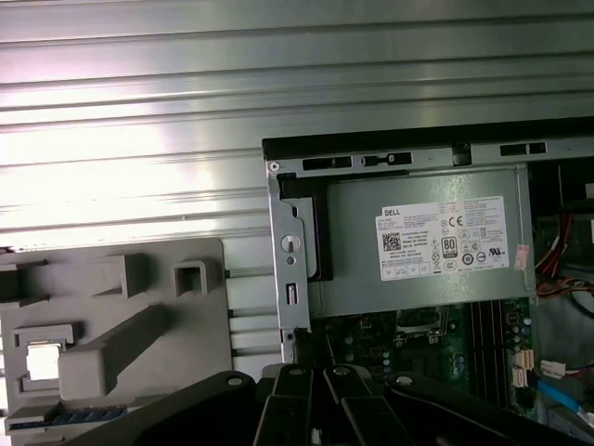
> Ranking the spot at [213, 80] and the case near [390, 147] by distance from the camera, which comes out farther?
spot at [213, 80]
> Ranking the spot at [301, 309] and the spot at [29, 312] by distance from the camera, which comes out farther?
spot at [29, 312]
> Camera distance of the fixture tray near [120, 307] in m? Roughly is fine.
0.36
